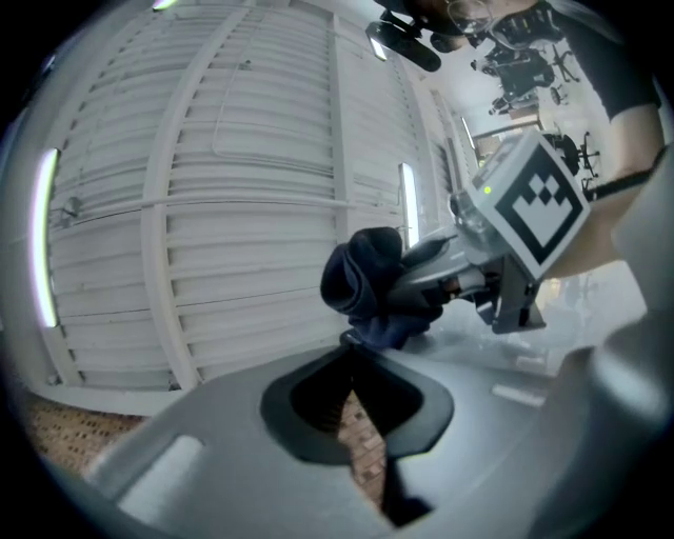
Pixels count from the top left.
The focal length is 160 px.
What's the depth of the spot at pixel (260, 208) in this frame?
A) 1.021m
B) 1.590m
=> A
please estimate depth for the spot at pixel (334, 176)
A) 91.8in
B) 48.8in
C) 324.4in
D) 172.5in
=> B
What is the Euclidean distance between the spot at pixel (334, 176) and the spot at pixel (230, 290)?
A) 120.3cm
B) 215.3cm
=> A
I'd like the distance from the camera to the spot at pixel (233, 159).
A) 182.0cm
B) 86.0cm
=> B
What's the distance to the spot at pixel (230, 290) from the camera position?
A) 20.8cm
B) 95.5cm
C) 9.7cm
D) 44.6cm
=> B
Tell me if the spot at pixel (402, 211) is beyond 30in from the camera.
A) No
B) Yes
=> B
